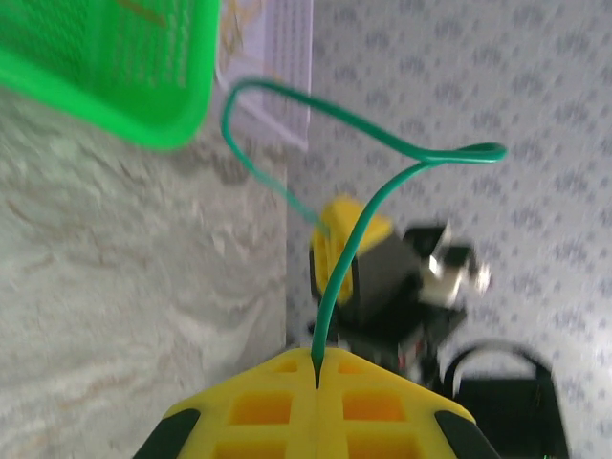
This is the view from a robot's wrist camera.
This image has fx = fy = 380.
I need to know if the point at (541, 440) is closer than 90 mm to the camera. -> no
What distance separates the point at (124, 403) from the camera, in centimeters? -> about 35.0 cm
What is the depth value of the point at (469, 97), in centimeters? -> about 67.2 cm
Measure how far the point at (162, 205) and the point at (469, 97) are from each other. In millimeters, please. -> about 565 mm
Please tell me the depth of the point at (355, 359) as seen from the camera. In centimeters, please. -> about 8.2 cm
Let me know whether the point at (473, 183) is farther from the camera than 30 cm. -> yes
